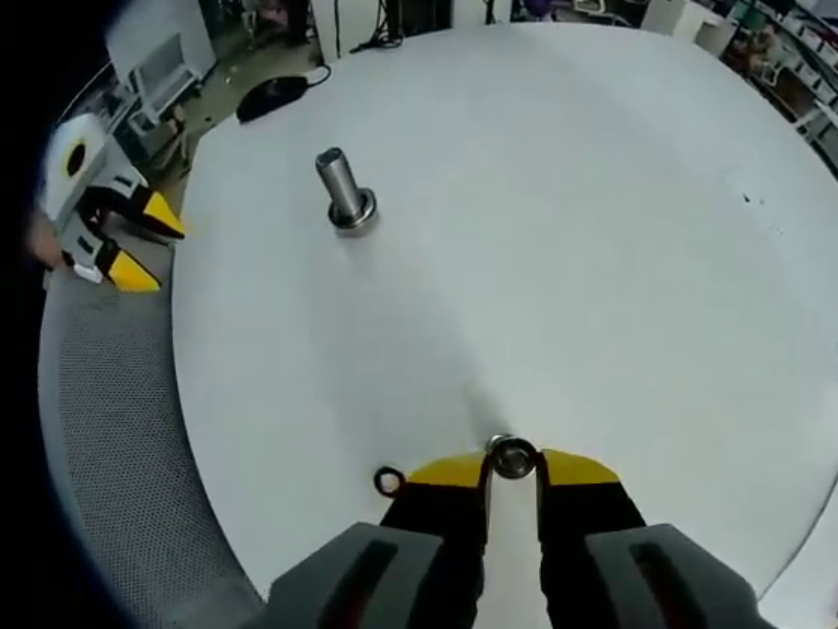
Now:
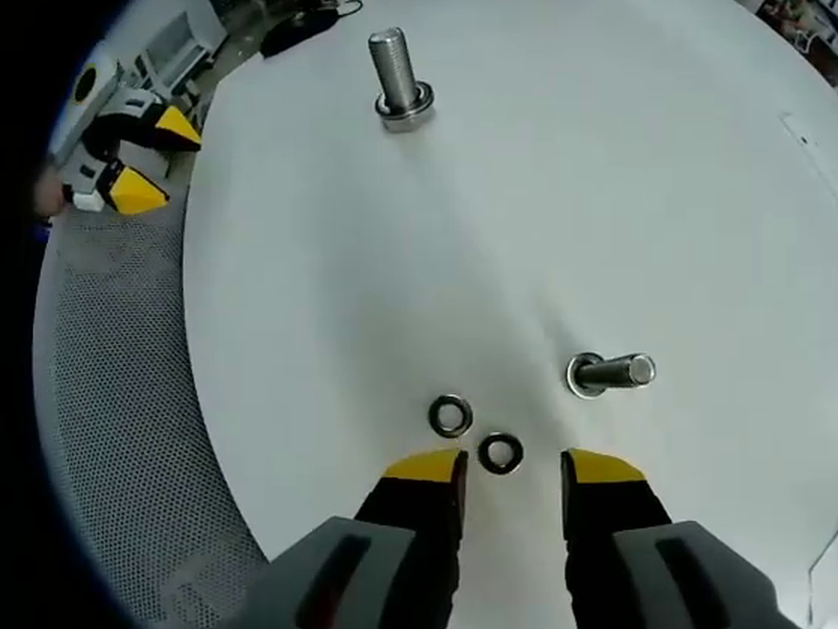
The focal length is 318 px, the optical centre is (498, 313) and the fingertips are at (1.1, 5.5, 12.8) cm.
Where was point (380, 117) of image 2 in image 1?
[332, 224]
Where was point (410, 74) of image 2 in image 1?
[354, 187]
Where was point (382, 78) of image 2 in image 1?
[330, 191]
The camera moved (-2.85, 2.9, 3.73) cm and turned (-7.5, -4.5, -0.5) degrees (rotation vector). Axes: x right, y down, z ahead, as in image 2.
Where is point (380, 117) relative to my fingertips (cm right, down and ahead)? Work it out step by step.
In image 1: (332, 224)
Lens distortion: too large to triangulate
Depth ~ 15.7 cm
Right of the camera ~ -7.2 cm
Down from the camera ~ -11.9 cm
From the fingertips = (right, down, depth) - fingertips = (-7.2, -11.9, 15.7) - (1.1, 5.5, 12.8) = (-8.3, -17.4, 2.9) cm
Is that point where the fingertips would close? no
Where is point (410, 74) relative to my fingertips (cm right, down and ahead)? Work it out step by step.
In image 1: (354, 187)
Lens distortion: too large to triangulate
Depth ~ 13.6 cm
Right of the camera ~ -4.9 cm
Down from the camera ~ -13.5 cm
From the fingertips = (right, down, depth) - fingertips = (-4.9, -13.5, 13.6) - (1.1, 5.5, 12.8) = (-6.0, -19.0, 0.8) cm
Is that point where the fingertips would close? no
